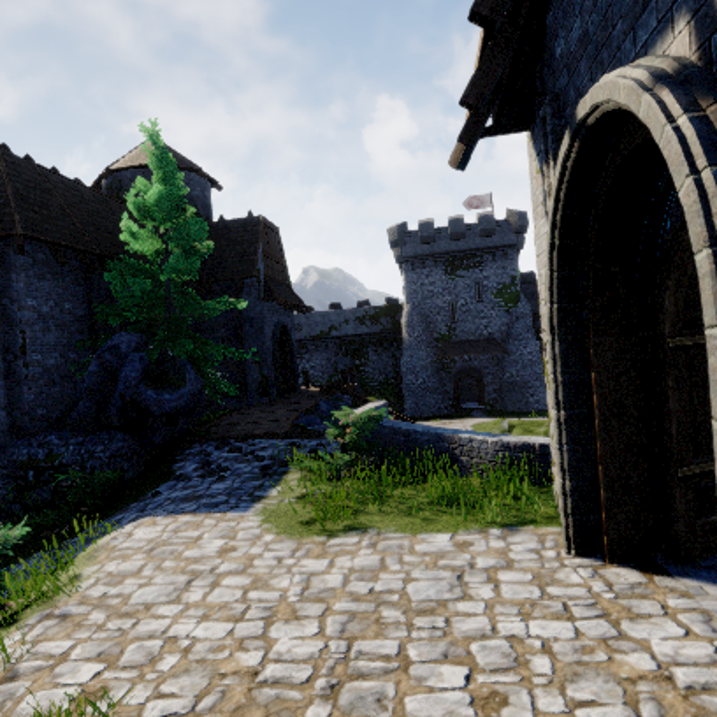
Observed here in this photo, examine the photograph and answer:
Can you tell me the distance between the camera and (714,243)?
2.50 meters

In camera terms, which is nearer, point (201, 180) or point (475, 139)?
point (475, 139)

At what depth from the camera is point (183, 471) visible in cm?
1251

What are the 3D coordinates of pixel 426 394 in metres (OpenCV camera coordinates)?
(5.82, 3.14, 49.62)

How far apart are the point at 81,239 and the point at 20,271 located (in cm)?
280

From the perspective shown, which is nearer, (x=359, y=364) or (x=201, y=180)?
(x=201, y=180)

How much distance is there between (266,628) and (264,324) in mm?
22109

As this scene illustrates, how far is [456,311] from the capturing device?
50.1 metres

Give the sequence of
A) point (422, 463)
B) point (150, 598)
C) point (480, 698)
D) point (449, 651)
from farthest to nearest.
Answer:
point (422, 463)
point (150, 598)
point (449, 651)
point (480, 698)

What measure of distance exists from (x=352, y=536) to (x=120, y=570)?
273cm

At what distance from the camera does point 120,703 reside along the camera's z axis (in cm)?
382

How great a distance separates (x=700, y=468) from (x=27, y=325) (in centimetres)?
1535

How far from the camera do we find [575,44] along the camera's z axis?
5.05m

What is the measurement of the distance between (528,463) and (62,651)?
6643mm

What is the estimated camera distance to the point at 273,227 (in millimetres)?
29208

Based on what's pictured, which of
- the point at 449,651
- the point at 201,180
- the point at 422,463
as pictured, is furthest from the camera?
the point at 201,180

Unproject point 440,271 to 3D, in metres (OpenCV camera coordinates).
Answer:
(7.12, -7.72, 50.24)

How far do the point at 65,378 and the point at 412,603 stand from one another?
14.4m

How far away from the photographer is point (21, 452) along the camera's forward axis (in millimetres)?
14198

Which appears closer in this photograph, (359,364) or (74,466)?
(74,466)

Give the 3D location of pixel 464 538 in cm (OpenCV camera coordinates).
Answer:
(121, 208, 655)

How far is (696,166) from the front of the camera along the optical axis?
2.63 m

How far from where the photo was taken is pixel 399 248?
1969 inches
